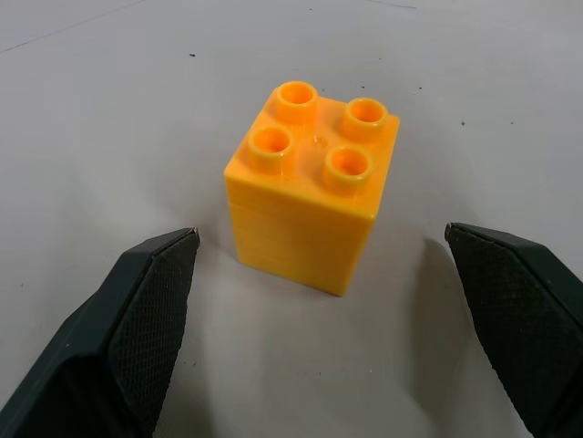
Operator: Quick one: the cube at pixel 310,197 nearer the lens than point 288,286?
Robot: Yes.
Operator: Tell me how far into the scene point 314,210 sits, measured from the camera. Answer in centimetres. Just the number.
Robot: 7
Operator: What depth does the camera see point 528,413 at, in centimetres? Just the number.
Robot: 7
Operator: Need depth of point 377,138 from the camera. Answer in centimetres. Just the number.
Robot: 8
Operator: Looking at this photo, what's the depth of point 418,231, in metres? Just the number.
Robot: 0.11
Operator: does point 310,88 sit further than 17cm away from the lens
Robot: No.
